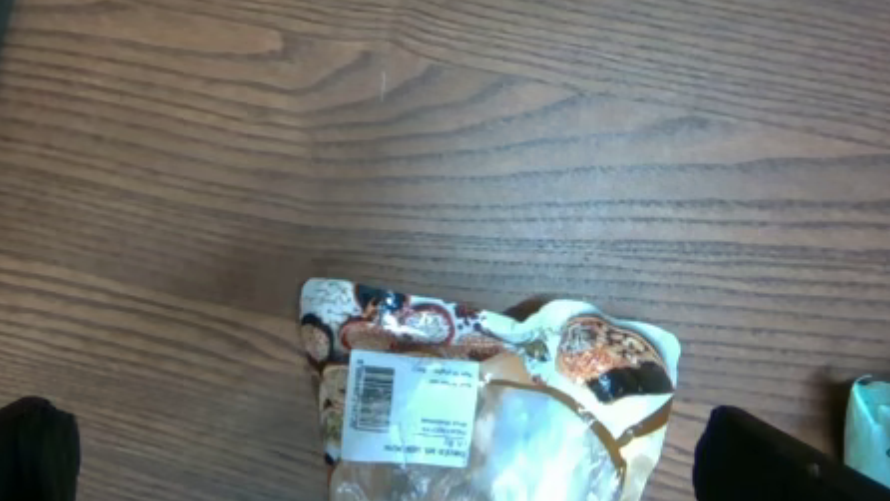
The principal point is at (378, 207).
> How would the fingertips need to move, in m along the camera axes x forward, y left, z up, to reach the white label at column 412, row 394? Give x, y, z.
(0.144, -0.013, -0.035)
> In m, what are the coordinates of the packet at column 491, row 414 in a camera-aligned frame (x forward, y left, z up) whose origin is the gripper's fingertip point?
(0.151, -0.044, -0.045)
